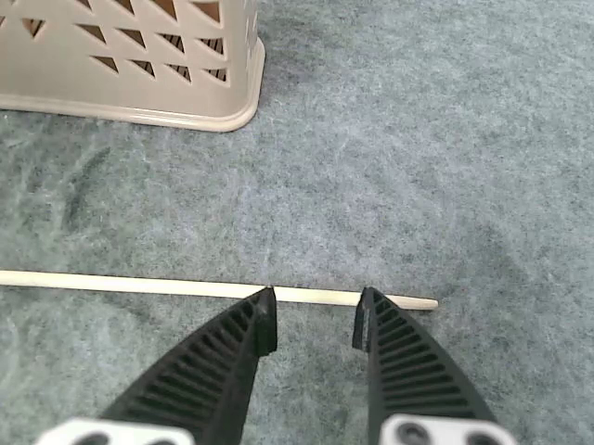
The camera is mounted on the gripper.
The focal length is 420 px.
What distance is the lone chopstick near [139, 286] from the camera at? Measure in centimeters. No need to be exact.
17

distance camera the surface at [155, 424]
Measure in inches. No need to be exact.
3

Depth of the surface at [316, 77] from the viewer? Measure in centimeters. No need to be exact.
23

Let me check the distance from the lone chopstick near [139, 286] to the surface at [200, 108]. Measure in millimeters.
86

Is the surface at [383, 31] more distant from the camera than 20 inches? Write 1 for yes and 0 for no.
0

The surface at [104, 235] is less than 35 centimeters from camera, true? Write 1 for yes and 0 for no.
1

